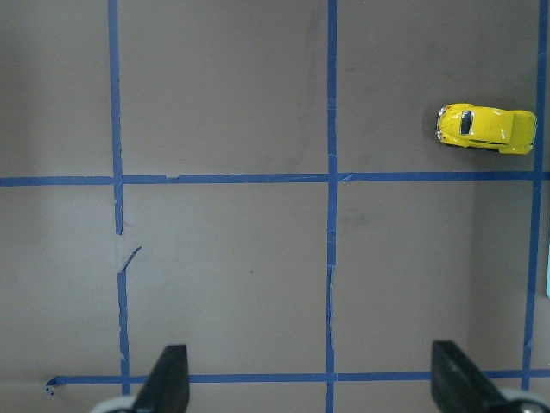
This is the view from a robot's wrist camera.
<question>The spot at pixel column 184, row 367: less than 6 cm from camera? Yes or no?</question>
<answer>No.</answer>
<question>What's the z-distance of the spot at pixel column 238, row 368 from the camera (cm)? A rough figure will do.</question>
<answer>49 cm.</answer>
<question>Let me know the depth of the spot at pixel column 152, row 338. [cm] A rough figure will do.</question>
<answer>48 cm.</answer>
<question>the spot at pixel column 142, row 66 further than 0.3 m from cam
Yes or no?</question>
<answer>Yes.</answer>
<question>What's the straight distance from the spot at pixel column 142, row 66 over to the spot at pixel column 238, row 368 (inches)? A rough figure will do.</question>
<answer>15 in.</answer>
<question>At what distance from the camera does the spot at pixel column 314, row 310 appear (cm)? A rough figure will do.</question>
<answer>48 cm.</answer>
